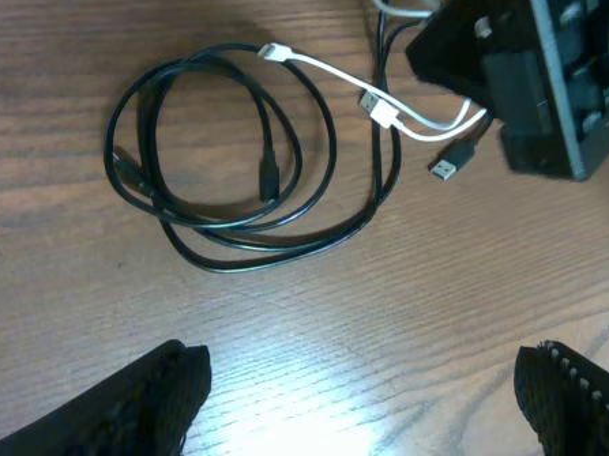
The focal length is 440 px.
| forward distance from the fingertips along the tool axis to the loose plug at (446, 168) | 22.0 cm |
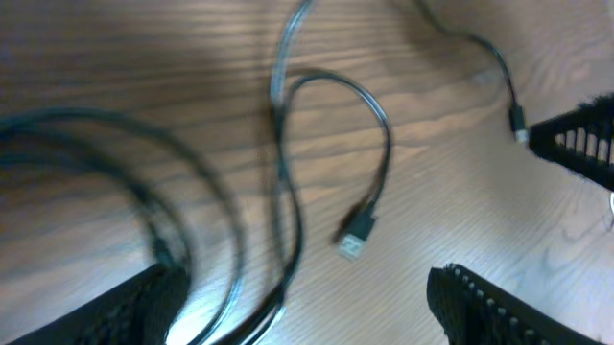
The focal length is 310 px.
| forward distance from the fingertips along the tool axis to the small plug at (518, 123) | 26.2 cm |
